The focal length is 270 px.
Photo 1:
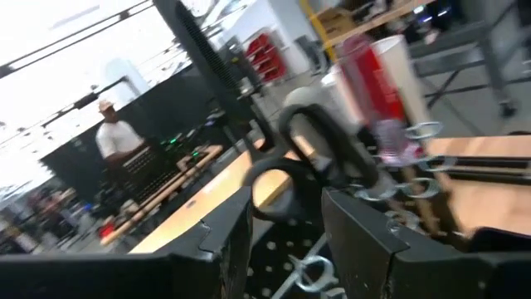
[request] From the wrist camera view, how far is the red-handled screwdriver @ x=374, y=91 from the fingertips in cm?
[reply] about 13.1 centimetres
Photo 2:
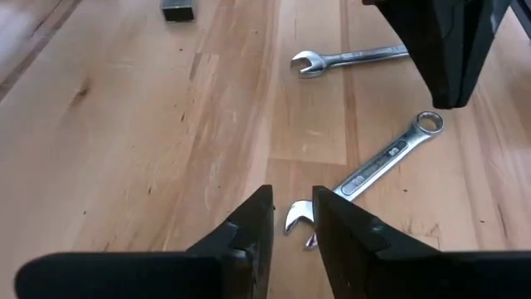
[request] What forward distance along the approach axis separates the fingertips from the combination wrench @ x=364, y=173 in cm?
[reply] about 3.6 centimetres
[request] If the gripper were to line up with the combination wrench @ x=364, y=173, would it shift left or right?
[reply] right
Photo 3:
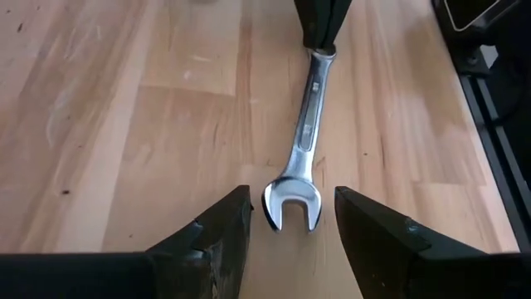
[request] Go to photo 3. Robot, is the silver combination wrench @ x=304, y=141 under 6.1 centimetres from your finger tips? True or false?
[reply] true
